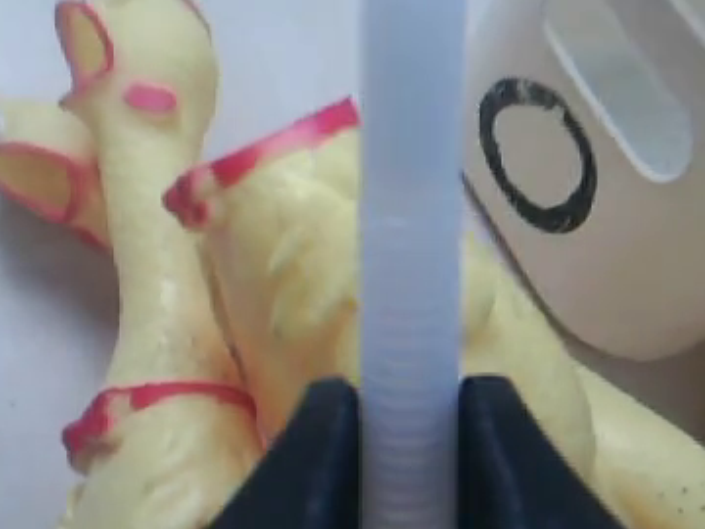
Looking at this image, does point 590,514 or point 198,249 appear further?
point 198,249

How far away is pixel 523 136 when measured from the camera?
0.361 m

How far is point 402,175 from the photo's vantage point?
0.100 metres

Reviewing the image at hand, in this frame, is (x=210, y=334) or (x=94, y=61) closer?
(x=210, y=334)

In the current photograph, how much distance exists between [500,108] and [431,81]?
27.9cm

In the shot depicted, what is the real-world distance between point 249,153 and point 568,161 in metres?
0.164

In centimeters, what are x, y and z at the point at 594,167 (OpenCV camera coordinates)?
(8.5, -3.4, 33.3)

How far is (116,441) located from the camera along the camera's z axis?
0.813 feet

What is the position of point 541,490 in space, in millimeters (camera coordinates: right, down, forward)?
(17, 20, 89)

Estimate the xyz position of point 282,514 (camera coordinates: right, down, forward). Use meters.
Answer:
(-0.006, 0.022, 0.087)

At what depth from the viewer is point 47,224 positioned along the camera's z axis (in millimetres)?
344

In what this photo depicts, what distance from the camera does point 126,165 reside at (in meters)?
0.289

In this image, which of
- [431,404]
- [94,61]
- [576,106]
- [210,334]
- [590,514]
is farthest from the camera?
[576,106]

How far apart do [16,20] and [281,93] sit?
0.106 metres

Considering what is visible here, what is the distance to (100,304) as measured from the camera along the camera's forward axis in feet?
1.098

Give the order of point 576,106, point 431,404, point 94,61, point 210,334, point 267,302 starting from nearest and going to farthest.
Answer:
1. point 431,404
2. point 267,302
3. point 210,334
4. point 94,61
5. point 576,106

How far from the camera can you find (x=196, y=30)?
0.317m

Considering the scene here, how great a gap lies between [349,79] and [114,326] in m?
0.158

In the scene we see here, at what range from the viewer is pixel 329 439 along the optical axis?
100mm

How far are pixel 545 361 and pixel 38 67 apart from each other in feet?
0.789

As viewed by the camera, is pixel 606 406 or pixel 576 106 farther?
pixel 576 106

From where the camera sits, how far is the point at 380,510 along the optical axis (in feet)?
0.367

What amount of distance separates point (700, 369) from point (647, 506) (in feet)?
0.488
